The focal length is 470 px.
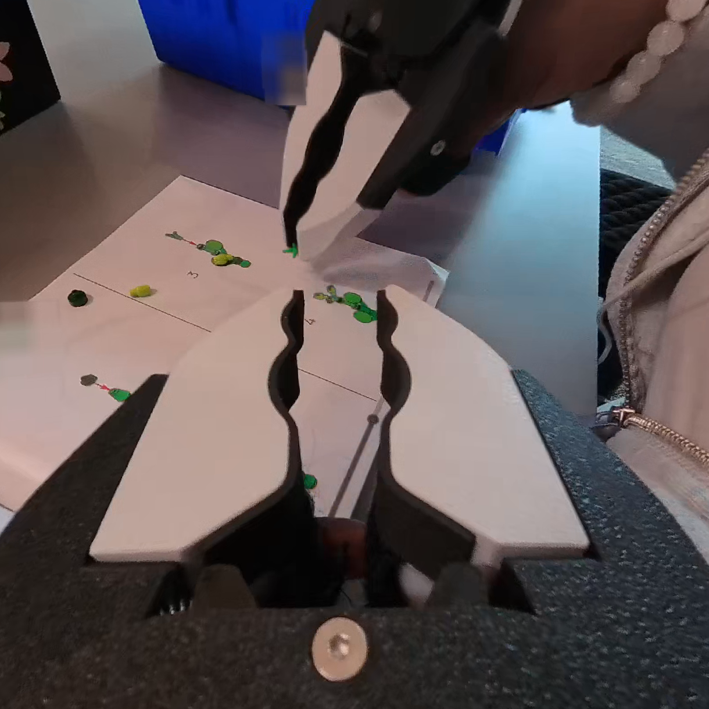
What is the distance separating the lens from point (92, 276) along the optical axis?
22.9 cm

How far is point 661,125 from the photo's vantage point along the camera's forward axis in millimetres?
199

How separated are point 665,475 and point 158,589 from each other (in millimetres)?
153

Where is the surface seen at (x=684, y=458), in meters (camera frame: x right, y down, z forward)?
(0.098, 0.030, 0.145)

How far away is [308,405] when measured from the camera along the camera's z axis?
0.203 metres

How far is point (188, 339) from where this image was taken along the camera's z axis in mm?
215

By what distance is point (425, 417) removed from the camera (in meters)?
0.085

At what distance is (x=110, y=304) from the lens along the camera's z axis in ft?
0.725

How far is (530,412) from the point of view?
8.6 cm

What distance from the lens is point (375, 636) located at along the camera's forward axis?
0.053 m

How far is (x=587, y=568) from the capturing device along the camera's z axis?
0.209 feet

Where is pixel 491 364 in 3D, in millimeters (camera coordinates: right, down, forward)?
(28, 1, 98)

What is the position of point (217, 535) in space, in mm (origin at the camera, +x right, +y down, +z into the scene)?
(-19, 25, 66)

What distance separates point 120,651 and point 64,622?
0.038ft
